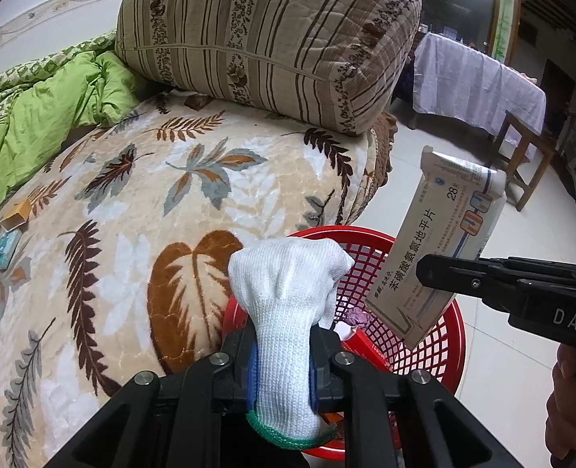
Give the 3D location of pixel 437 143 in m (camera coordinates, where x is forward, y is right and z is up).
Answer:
(1.407, 1.023, 0.632)

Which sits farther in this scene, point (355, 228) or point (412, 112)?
point (412, 112)

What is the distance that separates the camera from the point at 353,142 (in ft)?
1.34

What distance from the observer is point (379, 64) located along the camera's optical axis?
28.1cm

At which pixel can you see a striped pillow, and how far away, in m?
[267, 45], 0.341 m

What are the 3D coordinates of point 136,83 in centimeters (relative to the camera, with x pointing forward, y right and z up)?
(52.7, -43.6, 44.8)

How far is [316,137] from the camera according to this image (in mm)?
394

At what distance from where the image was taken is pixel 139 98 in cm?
55.5

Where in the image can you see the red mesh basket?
(441, 341)

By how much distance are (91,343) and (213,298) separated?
127 mm

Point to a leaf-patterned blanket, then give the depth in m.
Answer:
(121, 219), 0.253 m

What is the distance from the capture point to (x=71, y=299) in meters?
0.17

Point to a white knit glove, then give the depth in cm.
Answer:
(287,300), 9.1 cm

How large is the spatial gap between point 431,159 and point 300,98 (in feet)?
1.09

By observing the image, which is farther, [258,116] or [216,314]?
[258,116]

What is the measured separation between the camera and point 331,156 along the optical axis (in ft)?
1.21

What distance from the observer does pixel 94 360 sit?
14.4cm

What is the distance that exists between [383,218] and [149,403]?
0.94 metres

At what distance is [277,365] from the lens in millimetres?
75

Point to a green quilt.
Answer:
(36, 122)

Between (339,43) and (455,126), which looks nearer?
(339,43)

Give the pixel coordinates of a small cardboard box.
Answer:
(16, 215)

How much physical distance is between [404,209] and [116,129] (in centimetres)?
101.4
